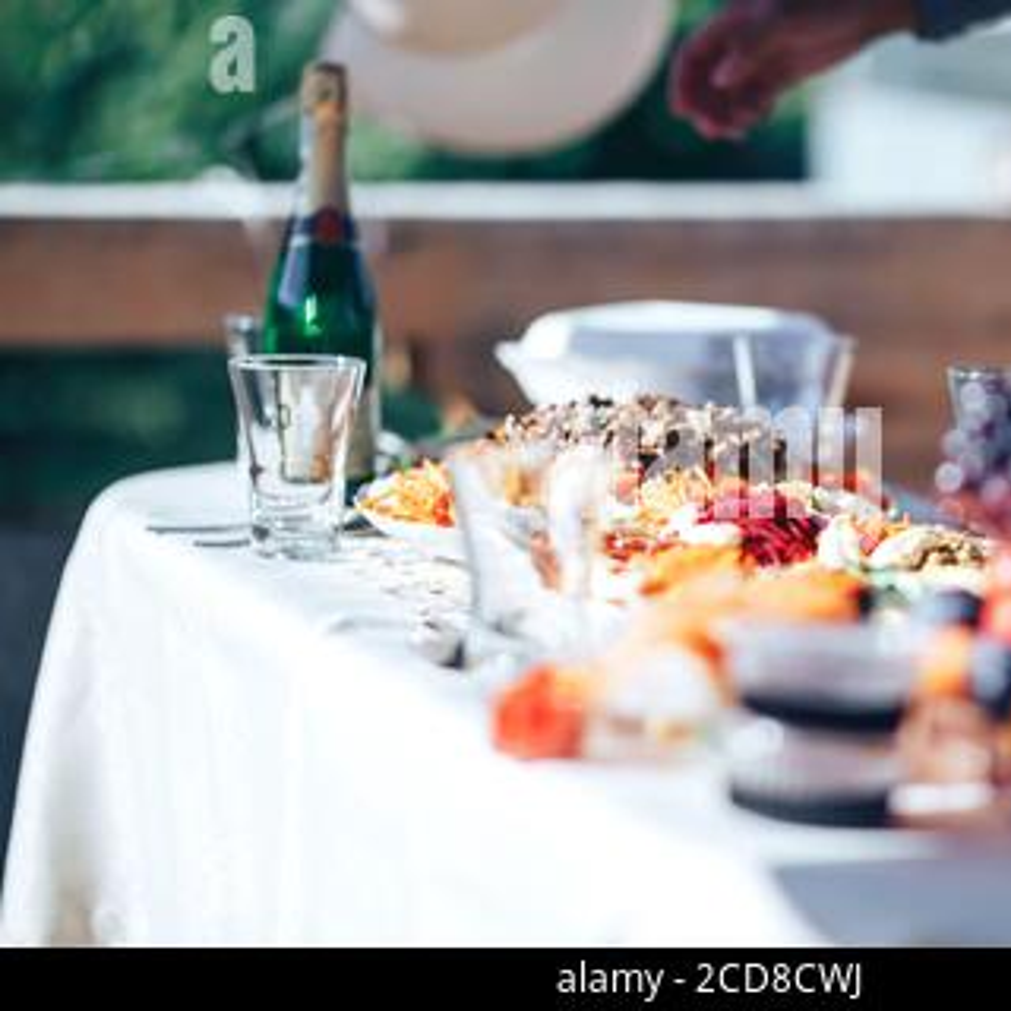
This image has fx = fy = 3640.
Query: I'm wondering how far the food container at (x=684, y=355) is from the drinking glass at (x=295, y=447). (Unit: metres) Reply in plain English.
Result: Around 0.47 metres, point to point.
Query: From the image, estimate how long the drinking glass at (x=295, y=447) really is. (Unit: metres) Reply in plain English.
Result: Probably 0.12 metres.
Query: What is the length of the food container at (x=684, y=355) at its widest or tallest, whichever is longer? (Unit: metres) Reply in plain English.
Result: Looks like 0.25 metres.
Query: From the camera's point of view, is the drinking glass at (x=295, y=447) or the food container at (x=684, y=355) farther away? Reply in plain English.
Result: The food container.
